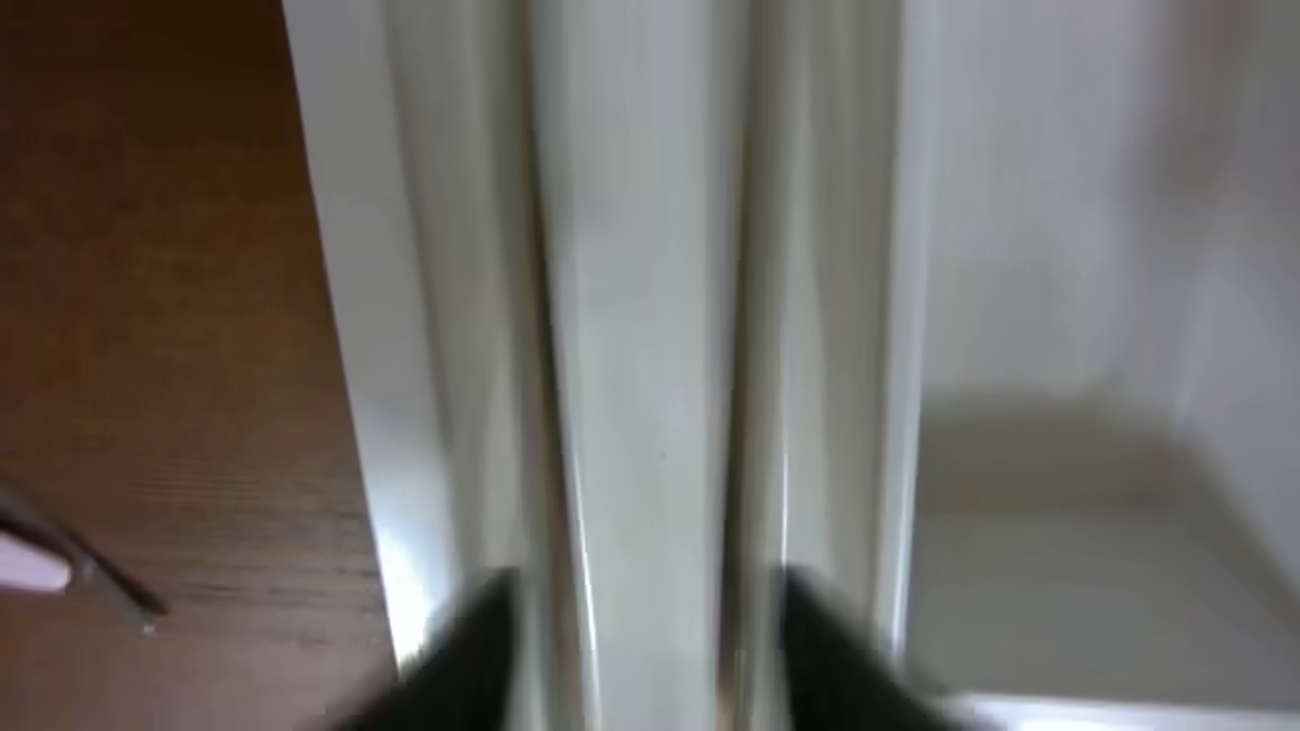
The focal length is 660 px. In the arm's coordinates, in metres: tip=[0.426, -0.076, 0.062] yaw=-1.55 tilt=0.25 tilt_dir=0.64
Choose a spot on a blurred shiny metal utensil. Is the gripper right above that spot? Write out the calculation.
Blurred shiny metal utensil: at (35, 565)
Going straight down, the gripper lands at: (688, 443)
Offset right in the image ≈ -0.196 m
Offset up in the image ≈ -0.053 m
Image right, in the arm's axes = (cos(yaw), sin(yaw)) = (cos(-1.55), sin(-1.55)) = (0.021, -1.000)
Image up, in the arm's axes = (-sin(yaw), cos(yaw)) = (1.000, 0.021)
Move = offset right × image right + offset up × image up = -0.196 × (0.021, -1.000) + (-0.053) × (1.000, 0.021) = (-0.057, 0.195) m
Goal = tip + move = (0.426, -0.076) + (-0.057, 0.195) = (0.369, 0.119) m
Length of the move = √((-0.057)² + 0.195²) = 0.203 m
Lined up (within 0.02 m)? 0.203 ≥ 0.02, so no
